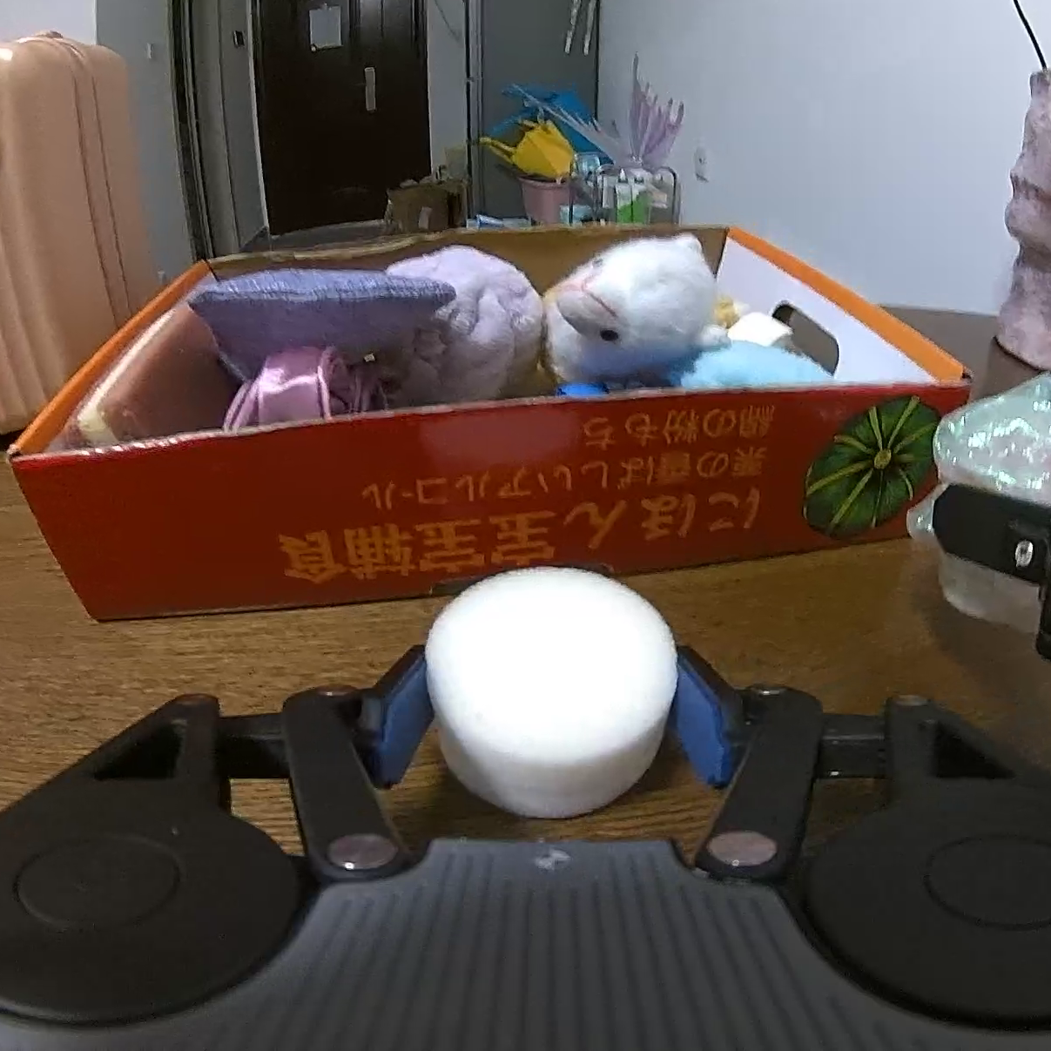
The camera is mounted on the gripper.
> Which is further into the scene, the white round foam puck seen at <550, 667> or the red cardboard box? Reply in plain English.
The farther one is the red cardboard box.
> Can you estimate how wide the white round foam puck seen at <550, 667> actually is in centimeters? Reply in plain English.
Around 5.2 cm across.
